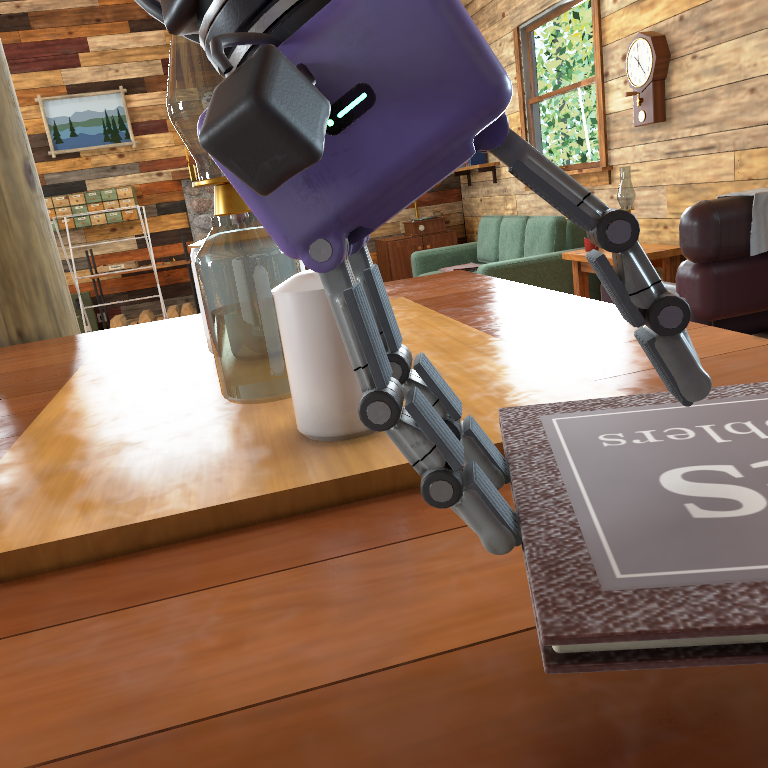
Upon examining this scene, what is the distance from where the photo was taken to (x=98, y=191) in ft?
20.729

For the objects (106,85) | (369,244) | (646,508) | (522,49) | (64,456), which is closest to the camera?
(646,508)

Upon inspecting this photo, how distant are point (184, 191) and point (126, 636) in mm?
6757

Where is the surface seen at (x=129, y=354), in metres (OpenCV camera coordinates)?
(-0.421, -0.049, 1.163)

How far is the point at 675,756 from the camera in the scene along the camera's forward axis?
27.2cm

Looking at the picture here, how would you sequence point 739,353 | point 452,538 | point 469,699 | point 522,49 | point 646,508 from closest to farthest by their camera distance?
1. point 646,508
2. point 469,699
3. point 452,538
4. point 739,353
5. point 522,49

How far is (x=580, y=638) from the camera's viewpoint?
0.617 feet

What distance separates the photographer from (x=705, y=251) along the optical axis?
2.743 metres

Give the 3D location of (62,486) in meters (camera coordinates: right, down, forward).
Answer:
(-0.273, 0.087, 0.596)

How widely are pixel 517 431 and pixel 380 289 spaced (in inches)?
4.16

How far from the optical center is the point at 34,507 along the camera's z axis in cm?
55.8

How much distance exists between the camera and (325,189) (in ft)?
0.724

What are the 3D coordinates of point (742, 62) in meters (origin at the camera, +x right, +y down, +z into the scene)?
(1.681, -1.507, 3.292)

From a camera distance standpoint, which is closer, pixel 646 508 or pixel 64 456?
pixel 646 508

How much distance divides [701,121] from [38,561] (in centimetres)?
395.6

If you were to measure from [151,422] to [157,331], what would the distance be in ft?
2.672

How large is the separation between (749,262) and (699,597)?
299.1 centimetres

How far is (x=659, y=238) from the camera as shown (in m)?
4.174

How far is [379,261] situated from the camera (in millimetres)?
7147

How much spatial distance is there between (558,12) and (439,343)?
480.9 cm

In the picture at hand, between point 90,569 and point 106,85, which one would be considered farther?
point 106,85

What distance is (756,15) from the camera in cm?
316.1

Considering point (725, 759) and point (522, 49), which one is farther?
point (522, 49)
